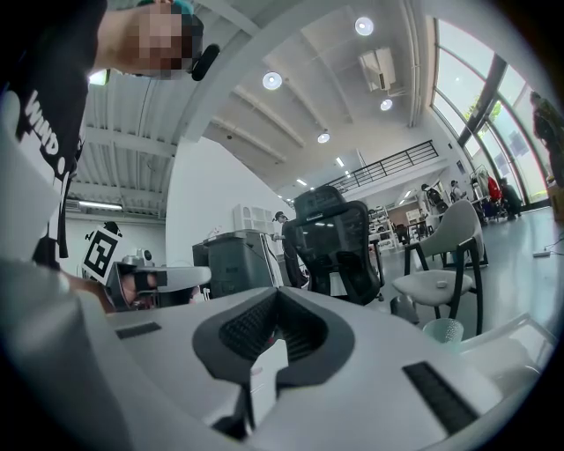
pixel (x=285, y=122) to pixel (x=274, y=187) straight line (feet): 11.7
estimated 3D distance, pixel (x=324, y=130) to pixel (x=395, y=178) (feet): 11.6
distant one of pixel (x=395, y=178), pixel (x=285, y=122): pixel (x=285, y=122)
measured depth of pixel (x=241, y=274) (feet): 3.4
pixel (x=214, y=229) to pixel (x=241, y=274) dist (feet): 1.8
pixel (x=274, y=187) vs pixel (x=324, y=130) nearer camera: pixel (x=324, y=130)
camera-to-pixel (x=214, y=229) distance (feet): 4.1
